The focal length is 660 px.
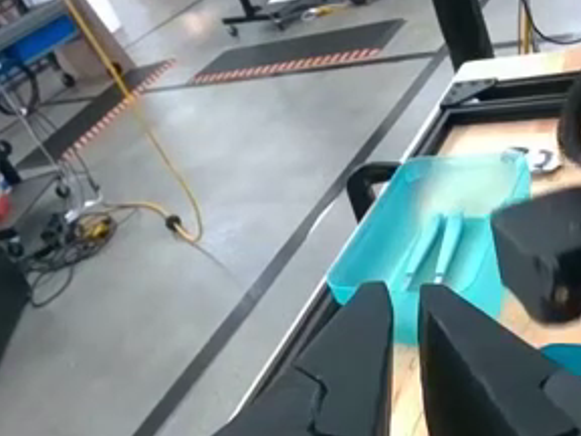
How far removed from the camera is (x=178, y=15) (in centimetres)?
574.0

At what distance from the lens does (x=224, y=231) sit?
2.58 metres

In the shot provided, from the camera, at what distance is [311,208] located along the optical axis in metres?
2.47

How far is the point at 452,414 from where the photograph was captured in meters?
0.08

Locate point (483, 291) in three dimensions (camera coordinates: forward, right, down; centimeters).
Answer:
(49.6, 14.9, 5.7)

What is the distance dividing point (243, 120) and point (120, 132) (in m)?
0.96

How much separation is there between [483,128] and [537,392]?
2.371 feet

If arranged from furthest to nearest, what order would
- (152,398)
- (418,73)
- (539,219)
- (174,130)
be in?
(174,130)
(418,73)
(152,398)
(539,219)

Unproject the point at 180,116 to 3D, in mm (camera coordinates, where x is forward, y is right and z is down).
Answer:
(3855, -633, -596)

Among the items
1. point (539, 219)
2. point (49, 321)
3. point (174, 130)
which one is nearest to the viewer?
point (539, 219)

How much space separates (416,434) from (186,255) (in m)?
2.15

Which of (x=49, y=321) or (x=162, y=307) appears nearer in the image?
(x=162, y=307)

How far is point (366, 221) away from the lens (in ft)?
1.92

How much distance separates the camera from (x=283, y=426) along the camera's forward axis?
0.202ft

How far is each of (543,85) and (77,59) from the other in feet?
15.84

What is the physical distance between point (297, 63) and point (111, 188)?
130.1 cm

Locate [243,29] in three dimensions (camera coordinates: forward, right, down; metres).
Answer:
(4.823, -0.343, -1.394)

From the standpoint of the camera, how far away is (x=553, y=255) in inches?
8.37

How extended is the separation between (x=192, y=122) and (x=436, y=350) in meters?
3.71

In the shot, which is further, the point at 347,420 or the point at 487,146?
the point at 487,146

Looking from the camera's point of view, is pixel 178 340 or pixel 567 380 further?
pixel 178 340

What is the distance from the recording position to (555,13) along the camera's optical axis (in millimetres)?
2996

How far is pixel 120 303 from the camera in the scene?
244.1 centimetres
